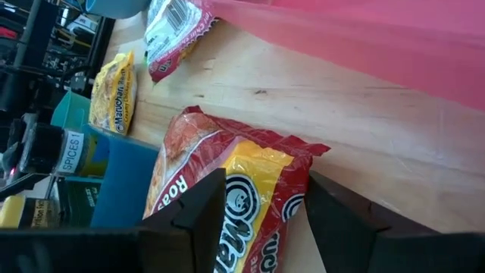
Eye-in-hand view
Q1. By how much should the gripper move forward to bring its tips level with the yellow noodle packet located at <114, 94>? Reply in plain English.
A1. 22.8cm.

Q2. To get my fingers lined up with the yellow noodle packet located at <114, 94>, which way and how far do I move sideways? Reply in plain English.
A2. It comes to 18.1cm left.

